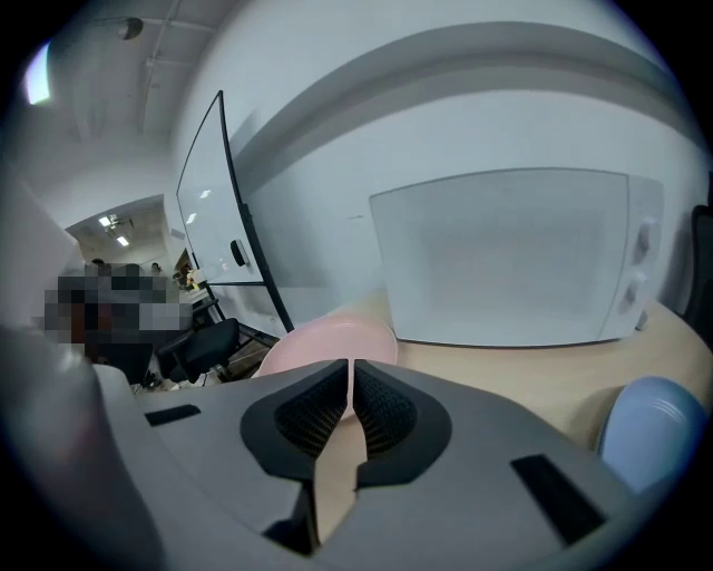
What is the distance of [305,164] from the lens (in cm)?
67.3

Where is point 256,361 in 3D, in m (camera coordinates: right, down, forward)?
(-0.918, 0.783, 1.380)

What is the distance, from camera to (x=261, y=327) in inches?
67.03

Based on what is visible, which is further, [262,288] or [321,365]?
[262,288]

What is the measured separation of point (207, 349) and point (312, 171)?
113.3cm

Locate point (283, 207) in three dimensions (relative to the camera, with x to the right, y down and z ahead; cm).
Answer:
(-38.2, -39.5, 84.2)

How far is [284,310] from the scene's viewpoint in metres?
0.677

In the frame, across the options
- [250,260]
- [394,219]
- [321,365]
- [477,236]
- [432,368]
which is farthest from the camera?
[250,260]

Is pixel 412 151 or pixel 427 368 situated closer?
pixel 427 368

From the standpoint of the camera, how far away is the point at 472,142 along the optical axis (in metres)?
0.362

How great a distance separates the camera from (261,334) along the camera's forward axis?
175.7 cm

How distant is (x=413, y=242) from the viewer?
203 millimetres

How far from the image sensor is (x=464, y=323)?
21.1 cm

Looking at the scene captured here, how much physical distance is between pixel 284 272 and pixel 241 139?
31.66 inches

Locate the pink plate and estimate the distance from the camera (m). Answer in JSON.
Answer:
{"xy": [329, 341], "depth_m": 0.337}

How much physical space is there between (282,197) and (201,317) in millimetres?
1200

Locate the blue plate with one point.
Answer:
[654, 429]

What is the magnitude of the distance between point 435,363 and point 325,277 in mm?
727

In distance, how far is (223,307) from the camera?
2358 mm
